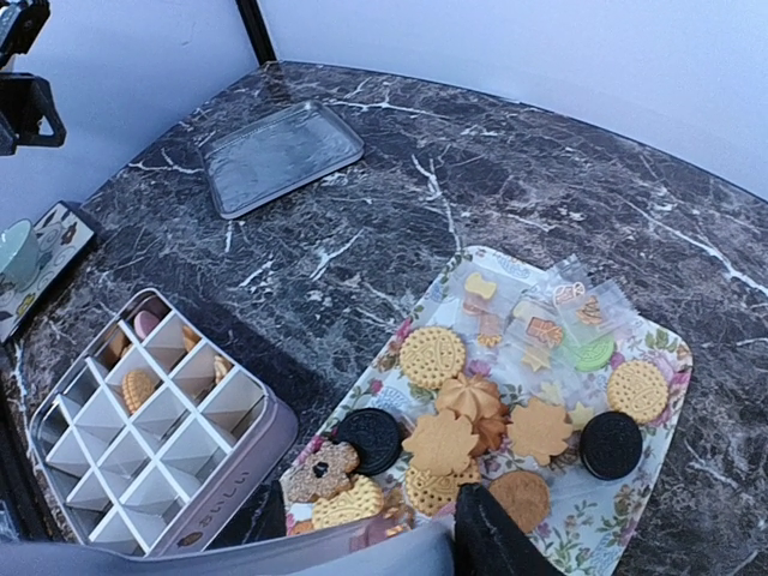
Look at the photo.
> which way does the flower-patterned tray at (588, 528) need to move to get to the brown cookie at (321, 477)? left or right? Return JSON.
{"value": "left"}
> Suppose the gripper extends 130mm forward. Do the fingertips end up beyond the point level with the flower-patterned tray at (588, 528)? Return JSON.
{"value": true}
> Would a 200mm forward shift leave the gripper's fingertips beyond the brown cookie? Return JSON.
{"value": true}
